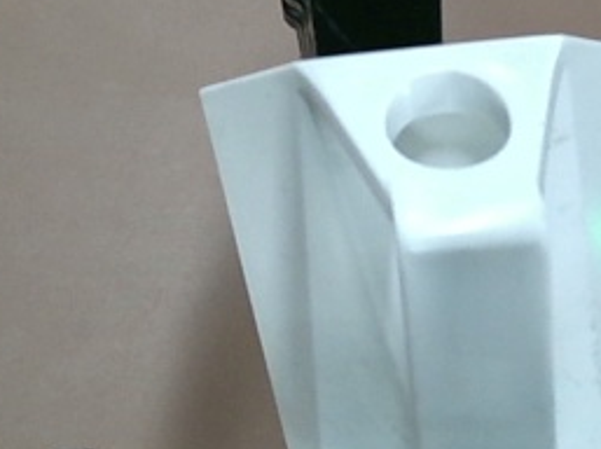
How much farther into the scene does the point at <120, 230> lie than the point at <548, 136>?
44.2 centimetres

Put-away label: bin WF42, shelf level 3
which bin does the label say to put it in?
WF42

Distance of the point at <68, 256> from the lens?
59.3 centimetres

Which one is closer up, the point at <169, 223> or the point at <457, 312>?
The point at <457, 312>

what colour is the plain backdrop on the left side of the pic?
Pinkish brown

which of the point at <85, 291> and the spot located at <436, 323> does the camera see from farther away
The point at <85, 291>

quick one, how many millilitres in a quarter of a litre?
250 mL

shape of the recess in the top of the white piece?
Round

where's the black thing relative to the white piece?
The black thing is next to the top edge of the white piece.

